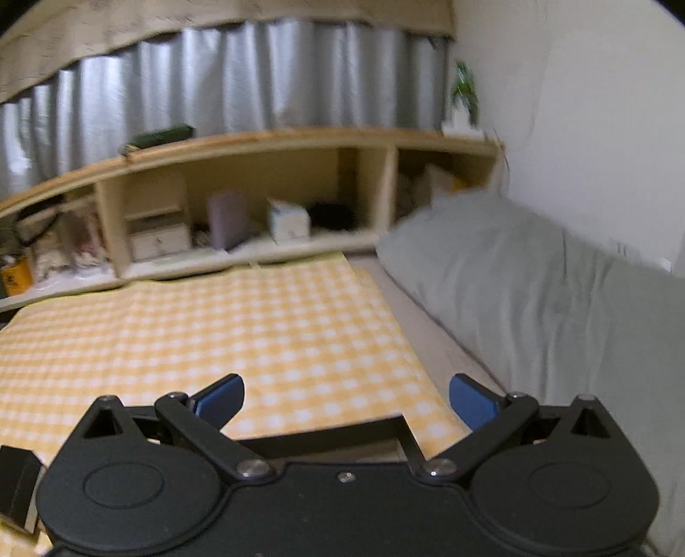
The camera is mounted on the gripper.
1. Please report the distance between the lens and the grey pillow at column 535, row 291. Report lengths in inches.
About 17.3 in
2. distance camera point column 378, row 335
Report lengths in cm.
About 54.2 cm
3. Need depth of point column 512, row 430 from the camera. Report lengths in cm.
About 6.7 cm
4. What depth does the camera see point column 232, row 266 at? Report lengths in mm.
About 723 mm
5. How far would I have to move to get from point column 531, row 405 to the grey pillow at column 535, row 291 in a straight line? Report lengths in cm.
About 43.5 cm
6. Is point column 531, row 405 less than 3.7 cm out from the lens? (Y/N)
N
